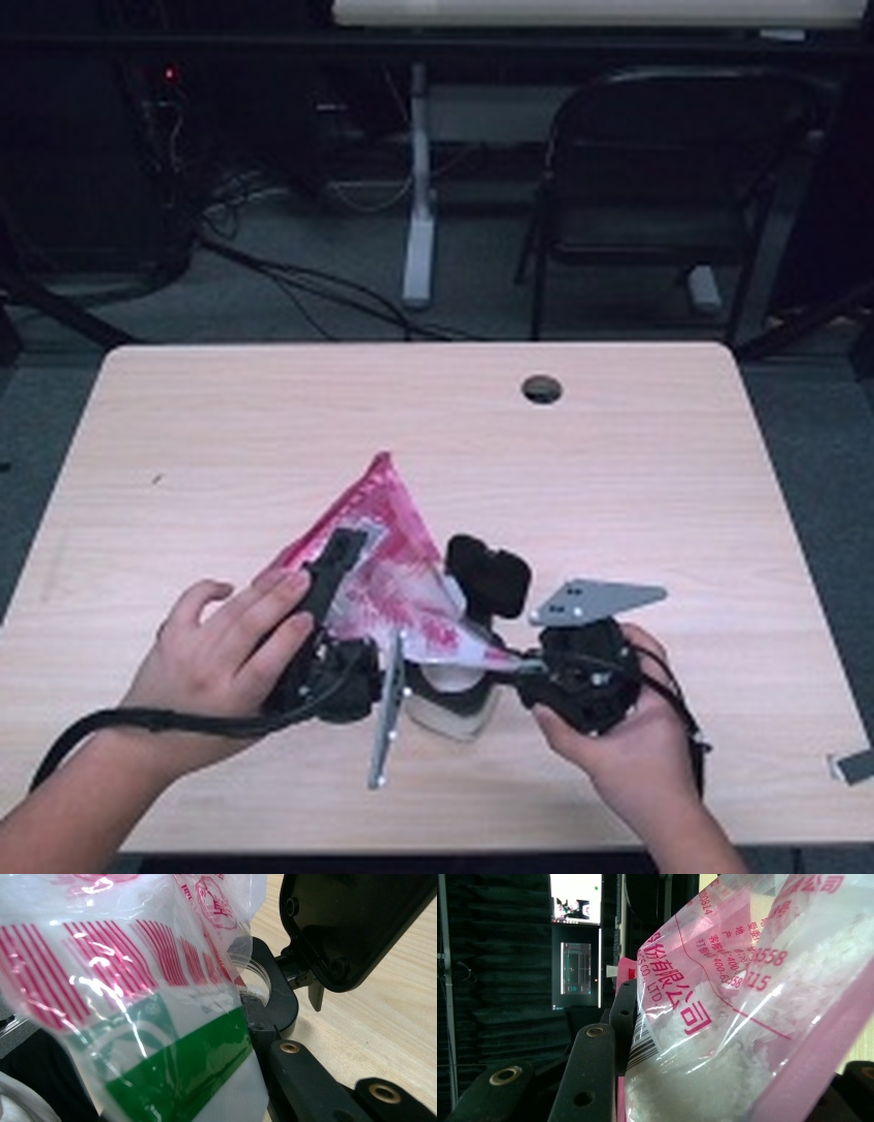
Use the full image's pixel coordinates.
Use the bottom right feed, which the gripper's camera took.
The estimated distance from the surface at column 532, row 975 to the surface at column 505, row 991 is 0.27 m.
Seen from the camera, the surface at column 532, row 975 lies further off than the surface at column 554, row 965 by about 0.26 m.
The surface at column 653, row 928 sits 1.94 m from the camera.
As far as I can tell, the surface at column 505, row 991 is 1.92 m from the camera.
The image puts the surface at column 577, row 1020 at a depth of 1.79 m.
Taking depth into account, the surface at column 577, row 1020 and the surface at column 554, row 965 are 0.46 m apart.
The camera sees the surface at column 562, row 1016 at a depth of 2.01 m.
